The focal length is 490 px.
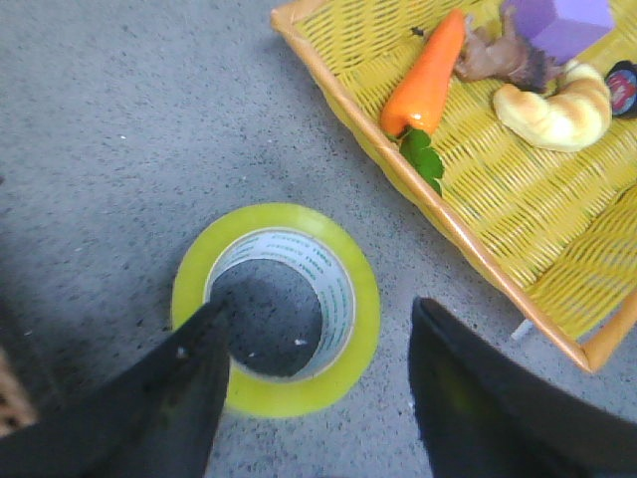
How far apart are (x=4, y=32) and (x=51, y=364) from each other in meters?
0.208

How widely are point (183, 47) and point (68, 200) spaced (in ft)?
0.445

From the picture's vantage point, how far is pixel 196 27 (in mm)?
355

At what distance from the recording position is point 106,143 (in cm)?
30.2

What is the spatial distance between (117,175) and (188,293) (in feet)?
0.332

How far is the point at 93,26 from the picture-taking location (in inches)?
13.00

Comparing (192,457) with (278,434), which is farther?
(278,434)

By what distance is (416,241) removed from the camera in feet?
1.131

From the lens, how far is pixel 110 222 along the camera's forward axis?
285 mm

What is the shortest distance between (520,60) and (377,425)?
11.86 inches

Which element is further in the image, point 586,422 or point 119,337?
point 119,337

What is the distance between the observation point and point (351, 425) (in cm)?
28.7

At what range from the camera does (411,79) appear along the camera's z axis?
0.350 m

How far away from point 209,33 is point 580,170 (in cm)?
31.8

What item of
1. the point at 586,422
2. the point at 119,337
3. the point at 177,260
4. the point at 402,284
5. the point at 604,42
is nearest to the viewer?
the point at 586,422

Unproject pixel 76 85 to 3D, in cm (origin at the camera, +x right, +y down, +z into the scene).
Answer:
(-15.2, -8.4, 31.0)

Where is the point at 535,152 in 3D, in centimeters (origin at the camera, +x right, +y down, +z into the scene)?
(17.9, -5.4, 40.7)

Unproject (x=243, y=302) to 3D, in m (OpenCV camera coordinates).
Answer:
(-0.045, 0.050, 0.294)

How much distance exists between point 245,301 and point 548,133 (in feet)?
0.884

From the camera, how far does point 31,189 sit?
0.912ft

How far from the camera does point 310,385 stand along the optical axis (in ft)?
0.790

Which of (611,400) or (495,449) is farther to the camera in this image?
(611,400)

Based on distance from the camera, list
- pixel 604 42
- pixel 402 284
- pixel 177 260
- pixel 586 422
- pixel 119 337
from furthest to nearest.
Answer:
pixel 604 42 → pixel 402 284 → pixel 177 260 → pixel 119 337 → pixel 586 422
